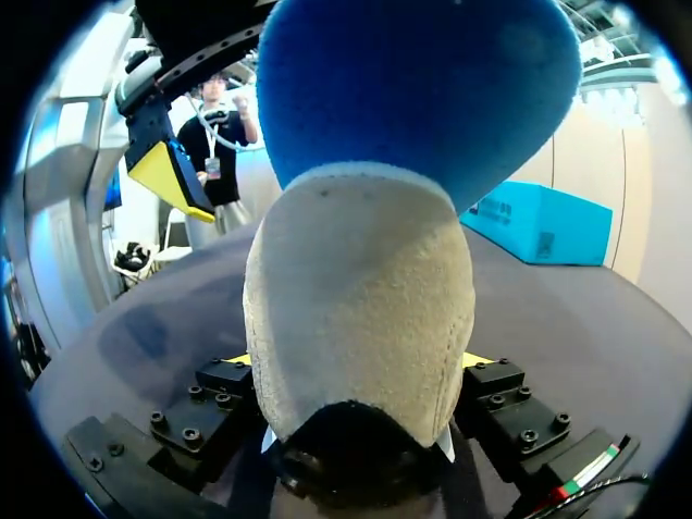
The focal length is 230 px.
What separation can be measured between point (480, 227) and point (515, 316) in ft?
1.239

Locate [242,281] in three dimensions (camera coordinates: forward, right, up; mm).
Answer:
(276, -136, -27)

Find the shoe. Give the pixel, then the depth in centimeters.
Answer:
[363, 313], 5.3 centimeters

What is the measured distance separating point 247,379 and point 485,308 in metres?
0.223

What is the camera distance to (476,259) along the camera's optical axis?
33.3 centimetres

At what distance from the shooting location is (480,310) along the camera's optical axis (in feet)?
0.651

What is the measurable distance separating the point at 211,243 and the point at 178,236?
74.25 inches

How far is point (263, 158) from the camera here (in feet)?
6.069

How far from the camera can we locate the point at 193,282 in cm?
27.0

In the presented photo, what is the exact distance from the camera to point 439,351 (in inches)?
2.11

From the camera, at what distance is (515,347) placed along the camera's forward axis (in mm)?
140

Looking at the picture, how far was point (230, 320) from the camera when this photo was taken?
0.634 ft

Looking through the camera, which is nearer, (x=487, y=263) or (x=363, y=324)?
(x=363, y=324)

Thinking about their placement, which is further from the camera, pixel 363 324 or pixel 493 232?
pixel 493 232

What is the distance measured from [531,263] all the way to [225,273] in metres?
0.501

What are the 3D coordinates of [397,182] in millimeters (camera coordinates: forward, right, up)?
(55, 13, 20)

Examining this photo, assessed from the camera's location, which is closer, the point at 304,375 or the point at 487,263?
the point at 304,375

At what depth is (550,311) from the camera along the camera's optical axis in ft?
0.576
